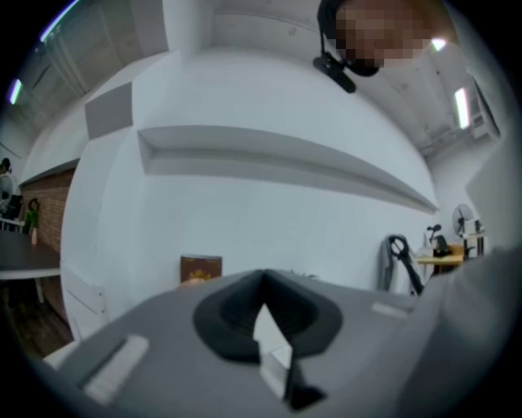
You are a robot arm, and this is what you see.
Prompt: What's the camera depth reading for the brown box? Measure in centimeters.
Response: ~38.7 cm.

